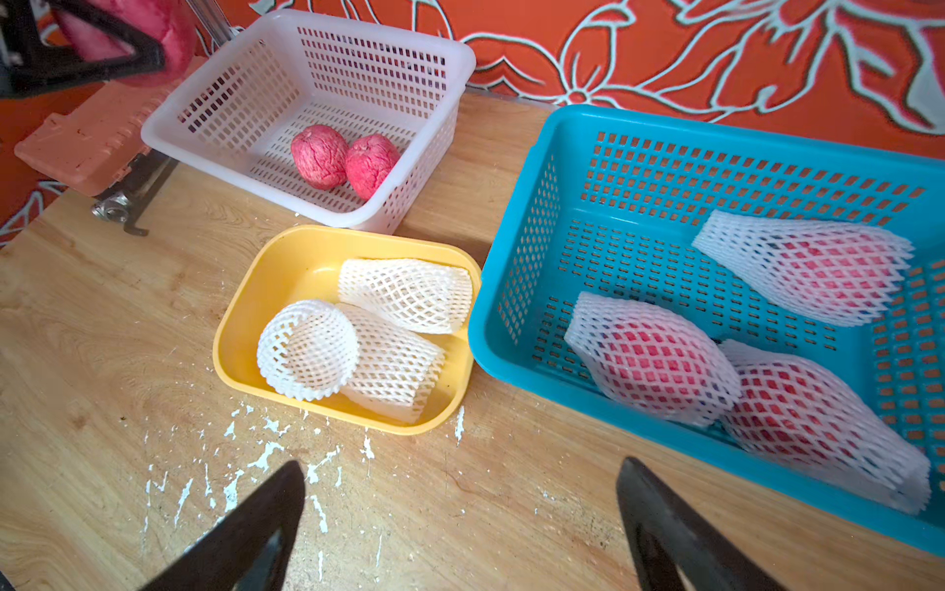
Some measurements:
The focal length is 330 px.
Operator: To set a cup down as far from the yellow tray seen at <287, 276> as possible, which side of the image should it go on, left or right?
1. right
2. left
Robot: 1.
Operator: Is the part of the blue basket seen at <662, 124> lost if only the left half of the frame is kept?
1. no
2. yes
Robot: 2.
